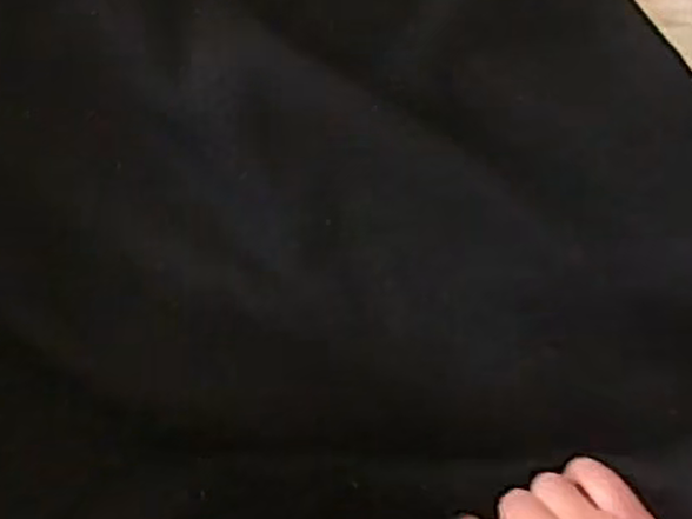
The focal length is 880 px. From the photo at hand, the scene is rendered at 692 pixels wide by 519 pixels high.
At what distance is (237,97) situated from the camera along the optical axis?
0.469 metres

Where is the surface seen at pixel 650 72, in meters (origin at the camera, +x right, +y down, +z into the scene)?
(0.167, -0.104, 0.487)

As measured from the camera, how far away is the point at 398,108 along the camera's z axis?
1.570ft

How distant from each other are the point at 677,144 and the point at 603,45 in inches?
2.64

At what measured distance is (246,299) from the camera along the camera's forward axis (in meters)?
0.477

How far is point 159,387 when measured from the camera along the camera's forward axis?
0.463 m

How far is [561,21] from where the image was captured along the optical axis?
19.29 inches

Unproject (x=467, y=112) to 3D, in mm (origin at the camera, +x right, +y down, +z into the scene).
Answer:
(66, -82, 480)

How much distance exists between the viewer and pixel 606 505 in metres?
0.431

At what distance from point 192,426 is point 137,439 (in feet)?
0.094

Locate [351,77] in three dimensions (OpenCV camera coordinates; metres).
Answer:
(0.002, -0.101, 0.475)

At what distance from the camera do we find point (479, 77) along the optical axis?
0.480m

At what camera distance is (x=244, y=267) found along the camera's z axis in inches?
18.78

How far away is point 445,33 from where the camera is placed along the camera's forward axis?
0.476m
